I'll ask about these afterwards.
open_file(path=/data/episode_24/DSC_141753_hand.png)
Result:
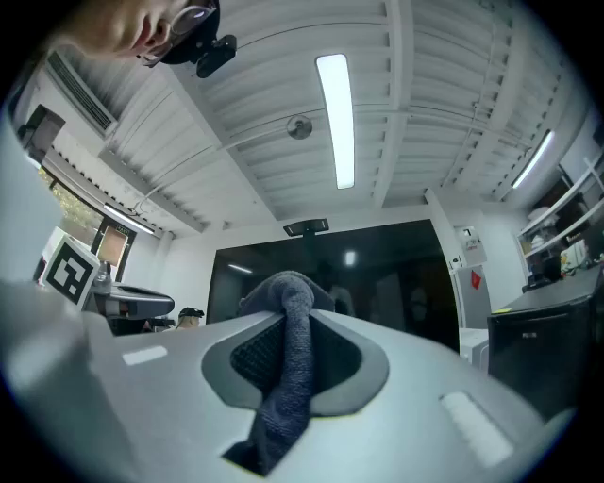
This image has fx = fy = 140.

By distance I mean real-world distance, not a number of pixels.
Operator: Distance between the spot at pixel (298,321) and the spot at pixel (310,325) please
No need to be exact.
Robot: 10 mm
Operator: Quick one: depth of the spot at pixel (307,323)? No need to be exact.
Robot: 90 mm
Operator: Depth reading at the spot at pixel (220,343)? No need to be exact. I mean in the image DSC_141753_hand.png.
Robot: 50 mm
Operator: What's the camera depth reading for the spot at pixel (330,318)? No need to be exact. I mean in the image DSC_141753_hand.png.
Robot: 85 mm
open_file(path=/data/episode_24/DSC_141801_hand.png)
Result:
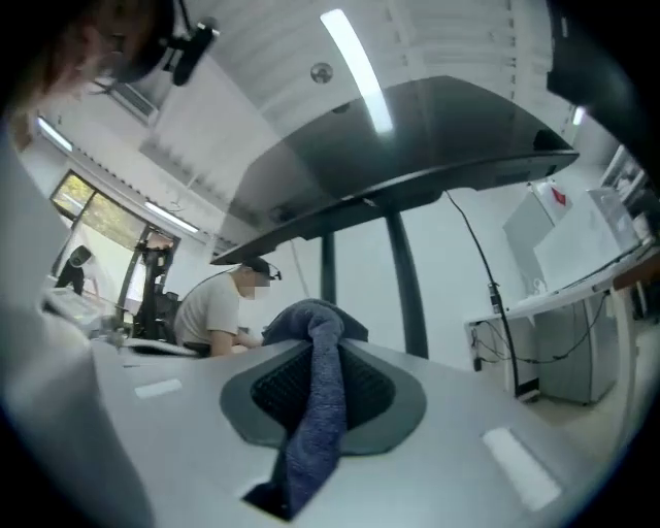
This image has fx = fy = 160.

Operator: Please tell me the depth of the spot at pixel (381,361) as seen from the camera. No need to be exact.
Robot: 68 mm
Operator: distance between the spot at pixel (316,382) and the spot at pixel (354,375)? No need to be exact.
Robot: 22 mm
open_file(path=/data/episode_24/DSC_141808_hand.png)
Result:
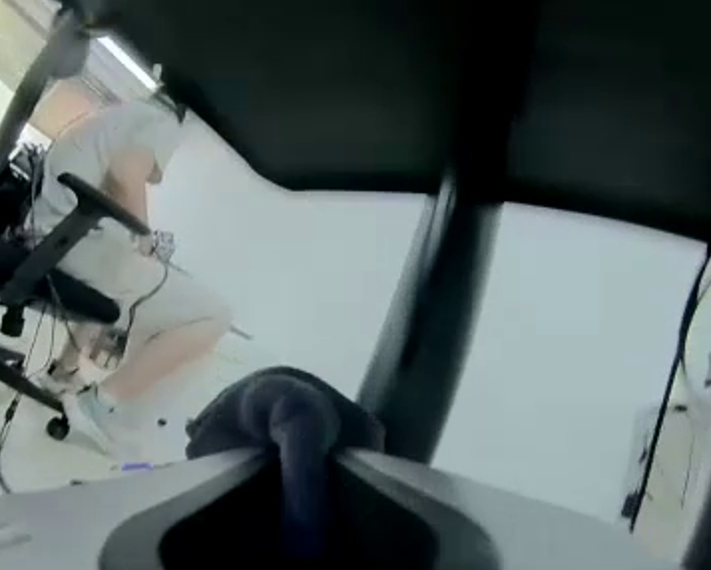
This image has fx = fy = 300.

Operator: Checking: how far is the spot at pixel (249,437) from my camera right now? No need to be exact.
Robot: 100 mm
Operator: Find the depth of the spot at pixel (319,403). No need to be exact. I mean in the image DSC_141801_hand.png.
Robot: 68 mm
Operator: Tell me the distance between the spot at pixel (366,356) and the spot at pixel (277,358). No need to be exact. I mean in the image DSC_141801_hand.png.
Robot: 46 mm
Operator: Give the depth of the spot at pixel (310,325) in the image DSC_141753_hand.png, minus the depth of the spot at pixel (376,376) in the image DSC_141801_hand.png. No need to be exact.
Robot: 30 mm
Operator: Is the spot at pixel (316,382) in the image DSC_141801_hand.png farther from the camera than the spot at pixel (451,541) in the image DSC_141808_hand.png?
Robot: yep
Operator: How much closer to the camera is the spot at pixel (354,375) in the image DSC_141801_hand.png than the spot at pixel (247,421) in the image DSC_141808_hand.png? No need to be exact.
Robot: 23 mm
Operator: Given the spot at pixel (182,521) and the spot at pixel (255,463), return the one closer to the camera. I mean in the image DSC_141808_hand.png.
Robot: the spot at pixel (182,521)
